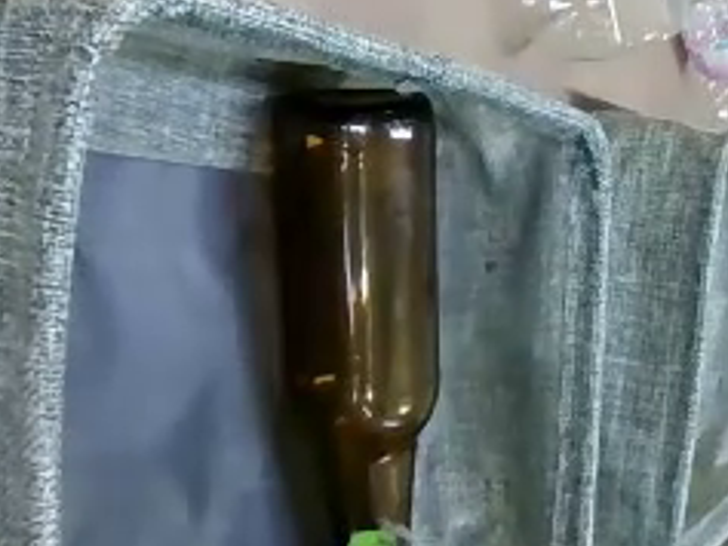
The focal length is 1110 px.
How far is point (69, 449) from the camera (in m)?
0.302
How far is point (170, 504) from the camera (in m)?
0.341
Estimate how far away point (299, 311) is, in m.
0.378
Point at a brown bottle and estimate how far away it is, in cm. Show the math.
Position in the image: (351, 148)
Edge pixels: (282, 310), (433, 308)
Size in the image = √((433 − 282)² + (310 − 308)²) = 151 px
Physical size ≈ 5.3 cm
Depth = focal length × physical size / size in the image = 1110 × 5.3 / 151 = 39.0 cm
